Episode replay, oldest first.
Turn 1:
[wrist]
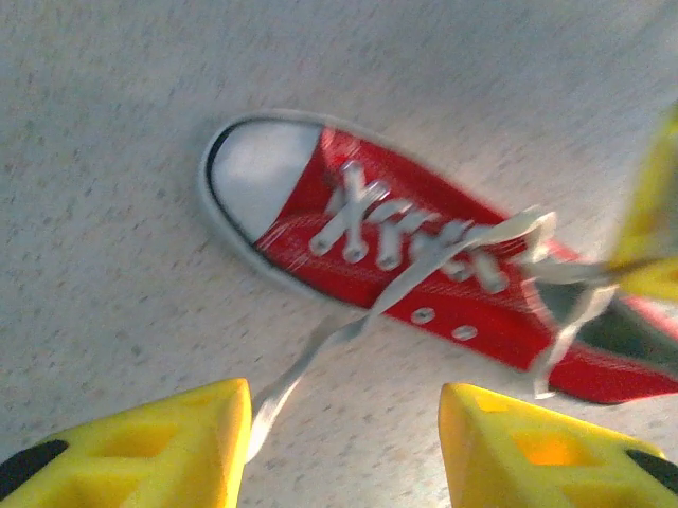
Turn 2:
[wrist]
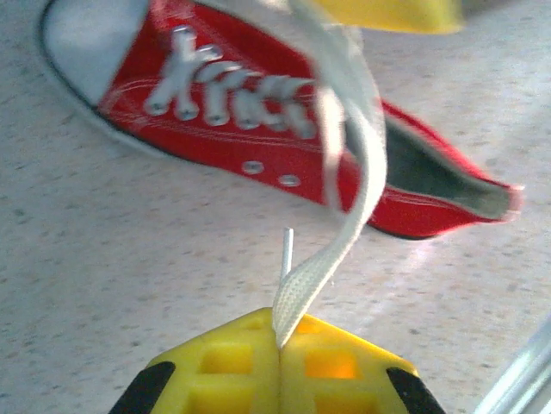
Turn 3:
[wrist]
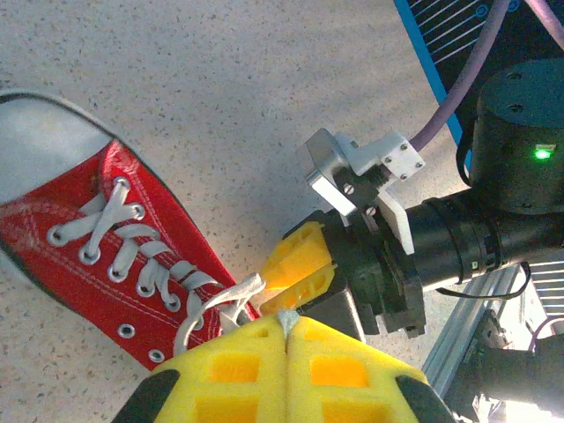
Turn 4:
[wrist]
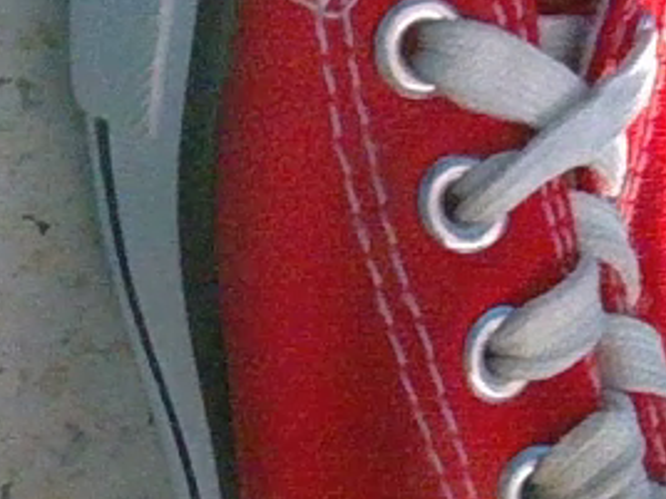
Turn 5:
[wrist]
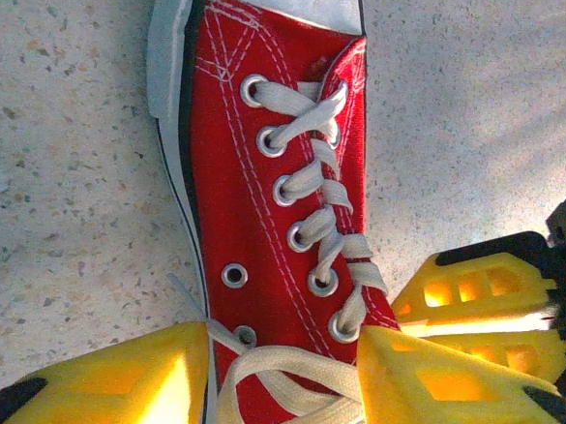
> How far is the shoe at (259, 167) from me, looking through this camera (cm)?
11.5 cm
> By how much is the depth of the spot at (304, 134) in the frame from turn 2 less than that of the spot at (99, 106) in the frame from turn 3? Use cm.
7.4 cm
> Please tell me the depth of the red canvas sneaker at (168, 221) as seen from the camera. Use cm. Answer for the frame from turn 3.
19.8 cm
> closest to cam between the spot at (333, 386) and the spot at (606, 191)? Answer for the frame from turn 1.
the spot at (333, 386)
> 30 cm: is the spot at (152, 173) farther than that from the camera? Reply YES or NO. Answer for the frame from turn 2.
NO
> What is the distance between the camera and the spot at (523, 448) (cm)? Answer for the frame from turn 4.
10.1 cm
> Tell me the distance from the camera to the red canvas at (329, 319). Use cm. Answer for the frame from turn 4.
9.5 cm
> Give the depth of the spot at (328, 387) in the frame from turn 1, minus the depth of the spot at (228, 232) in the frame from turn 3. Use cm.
-5.1 cm
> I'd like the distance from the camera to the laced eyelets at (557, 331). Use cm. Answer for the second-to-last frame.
10.0 cm
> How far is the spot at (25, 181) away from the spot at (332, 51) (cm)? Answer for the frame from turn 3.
35.4 cm
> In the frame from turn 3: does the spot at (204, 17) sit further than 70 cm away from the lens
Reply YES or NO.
NO
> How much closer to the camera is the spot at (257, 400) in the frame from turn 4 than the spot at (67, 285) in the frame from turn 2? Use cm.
10.4 cm
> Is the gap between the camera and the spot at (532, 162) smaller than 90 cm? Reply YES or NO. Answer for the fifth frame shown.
YES
